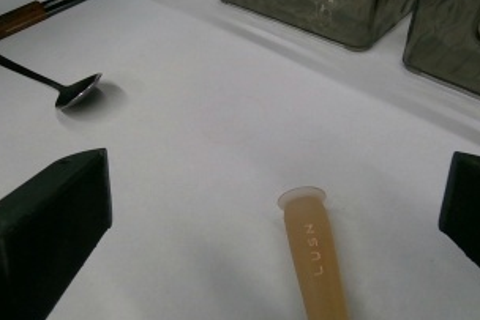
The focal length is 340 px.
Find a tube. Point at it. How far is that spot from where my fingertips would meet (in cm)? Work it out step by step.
Where the fingertips would meet: pixel (266, 154), depth ≈ 11.2 cm
Tube: pixel (315, 260), depth ≈ 12.6 cm
Forward = object depth - fingertip depth = 12.6 - 11.2 = 1.4 cm
Right of the fingertips ≈ 1.9 cm
Down from the fingertips ≈ 4.0 cm
Distance = √(forward² + right² + down²) = √(1.4² + 1.9² + 4.0²) = 4.6 cm
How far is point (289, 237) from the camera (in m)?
0.14
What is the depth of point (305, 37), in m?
0.24
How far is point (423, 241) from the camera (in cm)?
13.8
